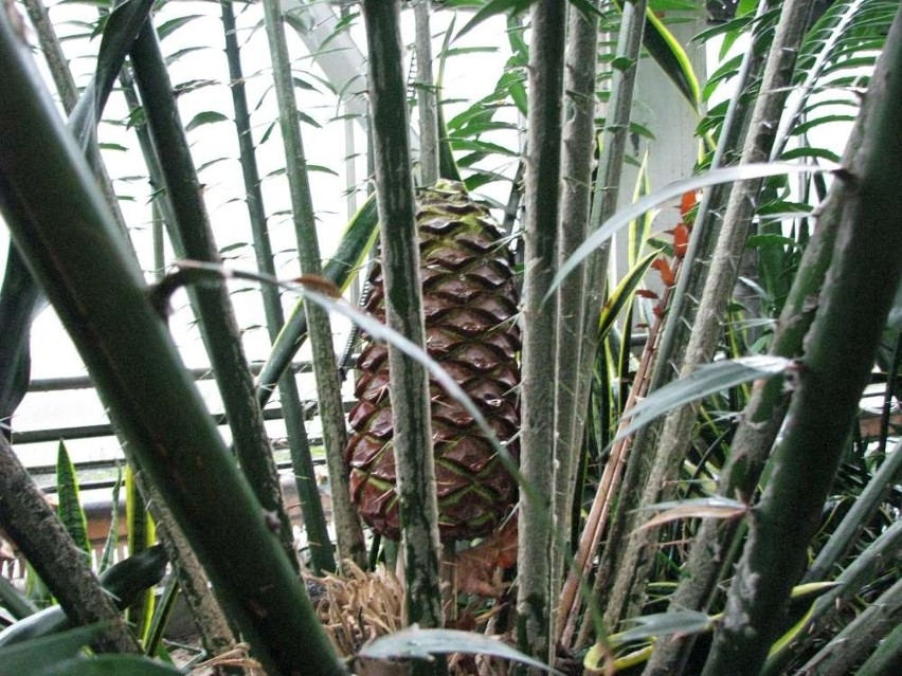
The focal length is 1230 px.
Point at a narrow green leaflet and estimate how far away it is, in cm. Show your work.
Location: (672, 194)
Endpoints: (552, 280), (833, 164)
Apparent size = √((833 - 552)² + (280 - 164)²) = 304 px
True size ≈ 20.3 cm
Distance from the camera = focal length · true size / apparent size = 1230 · 20.3 / 304 = 82.1 cm
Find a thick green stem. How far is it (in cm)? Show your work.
Location: (208, 296)
Endpoints: (144, 25), (292, 563)
Apparent size = √((292 - 144)² + (563 - 25)²) = 558 px
True size ≈ 49.0 cm
Distance from the camera = focal length · true size / apparent size = 1230 · 49.0 / 558 = 108.0 cm
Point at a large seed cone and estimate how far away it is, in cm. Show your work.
Location: (466, 357)
Endpoints: (440, 534), (463, 188)
Apparent size = √((463 - 440)² + (534 - 188)²) = 347 px
True size ≈ 39.1 cm
Distance from the camera = focal length · true size / apparent size = 1230 · 39.1 / 347 = 138.6 cm
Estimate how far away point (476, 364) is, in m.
1.367
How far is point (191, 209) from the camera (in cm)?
107.2
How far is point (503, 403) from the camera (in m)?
1.378
